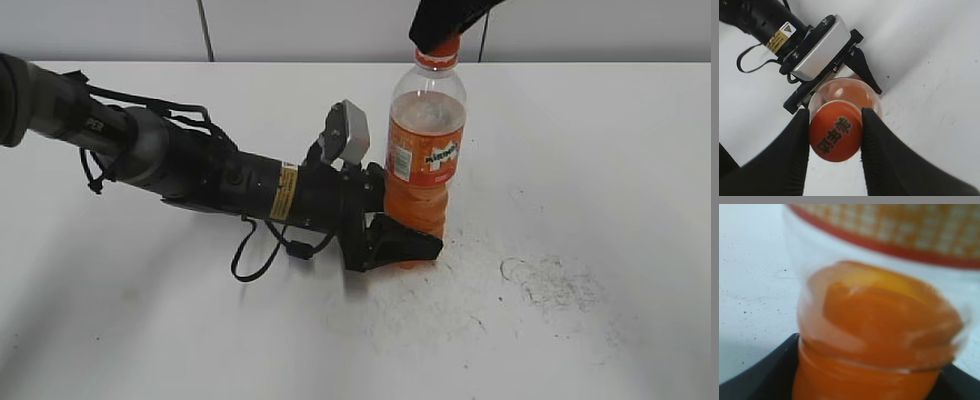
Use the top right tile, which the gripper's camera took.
Operator: How much distance separates the camera from the cap at (836, 131)?
Robot: 0.113 m
